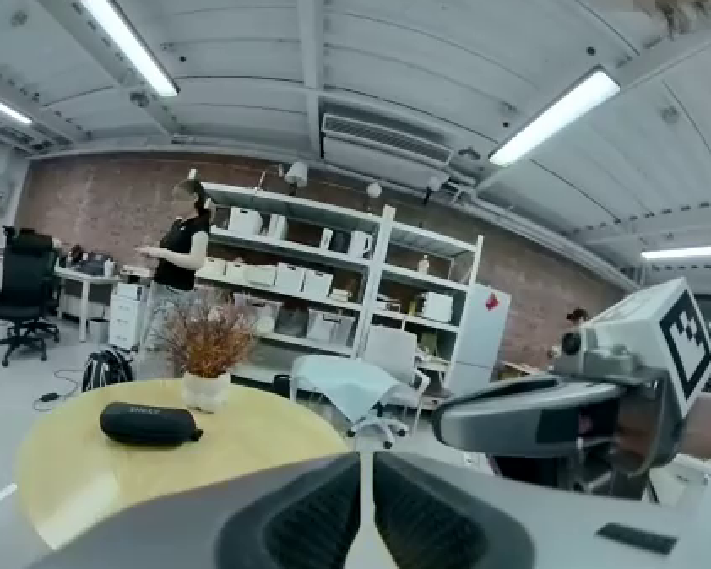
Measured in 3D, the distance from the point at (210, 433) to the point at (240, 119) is three hundred forty-one centimetres.
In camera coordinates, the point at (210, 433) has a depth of forty centimetres.
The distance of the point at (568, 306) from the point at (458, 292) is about two hundred forty-two centimetres.
